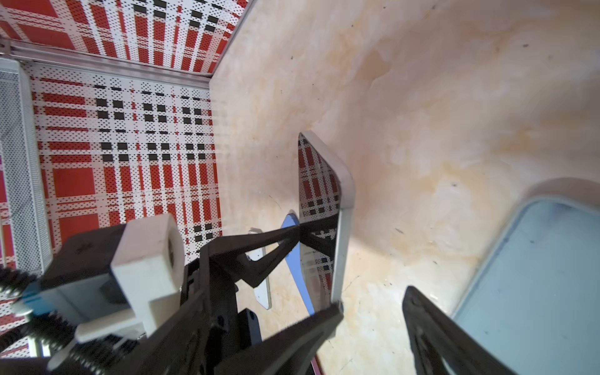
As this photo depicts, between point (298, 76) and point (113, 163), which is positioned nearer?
point (298, 76)

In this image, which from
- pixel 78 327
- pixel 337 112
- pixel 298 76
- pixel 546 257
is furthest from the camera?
pixel 298 76

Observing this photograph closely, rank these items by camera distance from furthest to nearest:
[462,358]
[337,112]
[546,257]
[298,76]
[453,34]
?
[298,76]
[337,112]
[453,34]
[546,257]
[462,358]

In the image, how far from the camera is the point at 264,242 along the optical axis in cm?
18.5

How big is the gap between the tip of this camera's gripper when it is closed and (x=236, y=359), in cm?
5.8

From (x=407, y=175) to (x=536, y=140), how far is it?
7.5 centimetres

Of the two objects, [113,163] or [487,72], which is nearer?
[487,72]

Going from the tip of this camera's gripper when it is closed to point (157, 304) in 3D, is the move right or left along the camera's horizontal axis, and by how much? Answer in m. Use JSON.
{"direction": "left", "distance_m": 0.071}

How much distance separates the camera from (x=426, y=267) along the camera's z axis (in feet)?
0.555

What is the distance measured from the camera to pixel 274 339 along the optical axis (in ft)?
0.404

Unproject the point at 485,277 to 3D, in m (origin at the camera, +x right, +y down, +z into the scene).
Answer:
(0.119, 0.059, 0.138)

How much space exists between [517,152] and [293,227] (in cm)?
16.1

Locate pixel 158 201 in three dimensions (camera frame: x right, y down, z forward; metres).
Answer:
(-0.446, 0.053, 0.643)

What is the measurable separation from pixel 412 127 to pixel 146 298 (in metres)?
0.198

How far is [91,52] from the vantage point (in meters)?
0.534

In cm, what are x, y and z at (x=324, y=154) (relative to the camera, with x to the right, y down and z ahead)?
(1.0, -1.4, 10.7)

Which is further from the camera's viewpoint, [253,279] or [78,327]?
[253,279]

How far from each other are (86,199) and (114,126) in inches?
7.66

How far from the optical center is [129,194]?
0.602 m

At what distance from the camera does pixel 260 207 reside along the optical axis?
1.390ft

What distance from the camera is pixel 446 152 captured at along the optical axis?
0.495 feet

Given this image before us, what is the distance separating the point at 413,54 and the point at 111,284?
0.227m

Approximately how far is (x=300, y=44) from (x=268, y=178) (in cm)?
20.3

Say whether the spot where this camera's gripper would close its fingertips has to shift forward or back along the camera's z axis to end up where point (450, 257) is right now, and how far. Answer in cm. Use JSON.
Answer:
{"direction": "forward", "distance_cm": 6.0}

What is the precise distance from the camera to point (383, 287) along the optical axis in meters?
0.204

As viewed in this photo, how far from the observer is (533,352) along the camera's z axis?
123 mm

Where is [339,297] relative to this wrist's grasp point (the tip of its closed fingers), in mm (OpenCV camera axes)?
(24, 19, 42)
